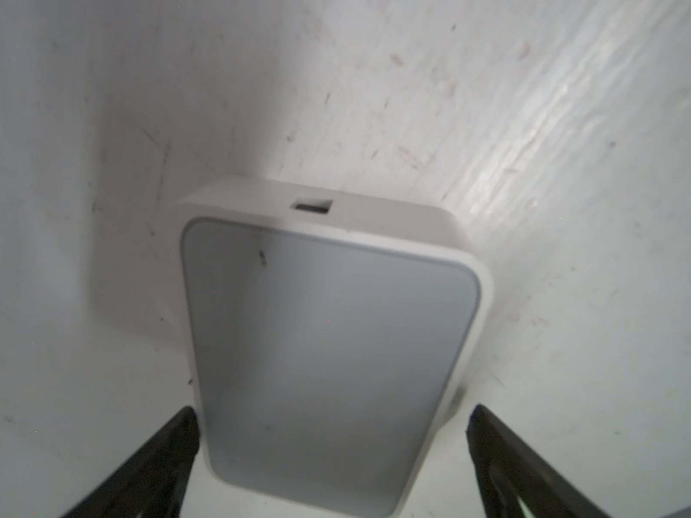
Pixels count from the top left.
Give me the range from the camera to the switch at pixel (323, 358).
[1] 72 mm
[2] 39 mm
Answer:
1
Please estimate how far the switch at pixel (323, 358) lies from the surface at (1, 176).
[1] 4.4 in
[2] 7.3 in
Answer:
1
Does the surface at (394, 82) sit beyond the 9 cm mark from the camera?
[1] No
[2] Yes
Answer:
1
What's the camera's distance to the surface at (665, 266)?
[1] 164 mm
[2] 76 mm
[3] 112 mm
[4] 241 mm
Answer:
2
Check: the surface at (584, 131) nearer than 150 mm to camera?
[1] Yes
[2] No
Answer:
1
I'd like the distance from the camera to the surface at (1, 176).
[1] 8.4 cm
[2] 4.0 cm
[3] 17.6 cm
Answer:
1
